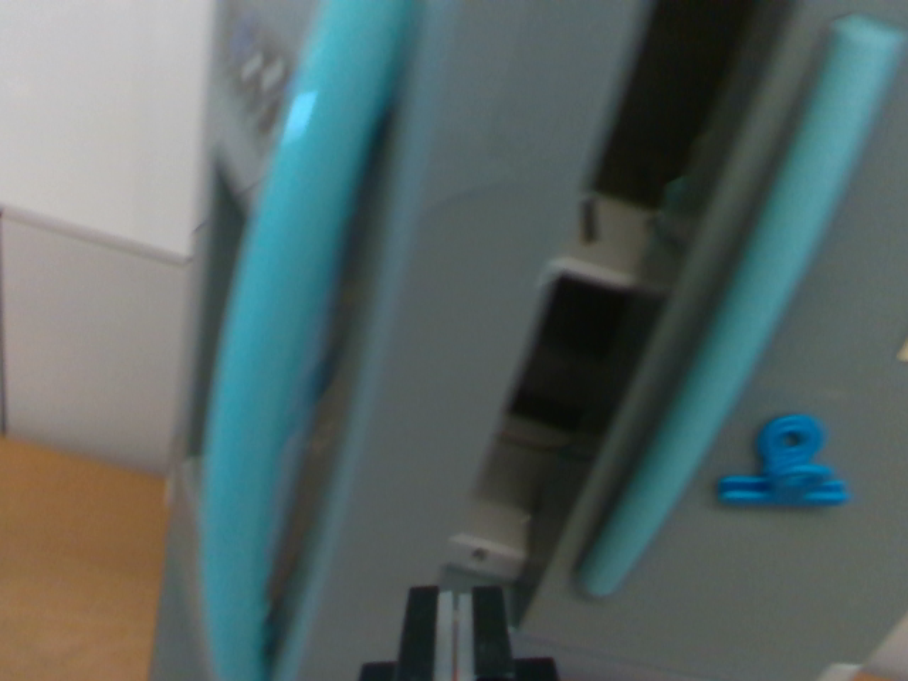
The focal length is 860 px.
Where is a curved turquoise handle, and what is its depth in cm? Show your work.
Location: (277, 341)
Opposite edges: (226, 318), (321, 341)
Size in the image = √((321 − 226)² + (341 − 318)²) = 98 px
True size ≈ 2.4 cm
Distance from the camera = focal length × true size ÷ size in the image = 860 × 2.4 ÷ 98 = 21.1 cm
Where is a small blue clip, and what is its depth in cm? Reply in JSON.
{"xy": [785, 464], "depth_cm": 36.1}
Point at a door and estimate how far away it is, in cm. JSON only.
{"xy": [823, 284], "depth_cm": 32.1}
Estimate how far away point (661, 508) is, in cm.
36.1
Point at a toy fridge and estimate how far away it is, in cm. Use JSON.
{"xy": [468, 284], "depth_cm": 21.8}
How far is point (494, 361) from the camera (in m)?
0.236
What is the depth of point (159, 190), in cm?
56.7
